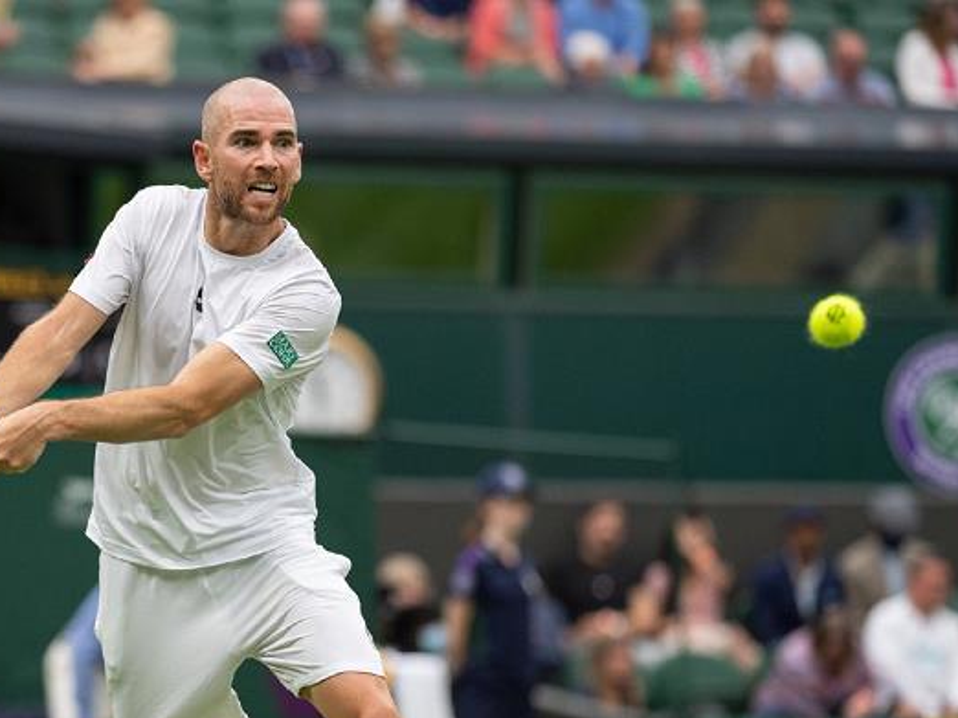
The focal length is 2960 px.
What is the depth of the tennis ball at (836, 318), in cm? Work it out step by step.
Opposite edges: (807, 321), (867, 321)
Physical size: about 17.0 cm
Size in pixels = 867 - 807 = 60 px
Depth = focal length * physical size / size in pixels = 2960 * 17.0 / 60 = 838.7 cm
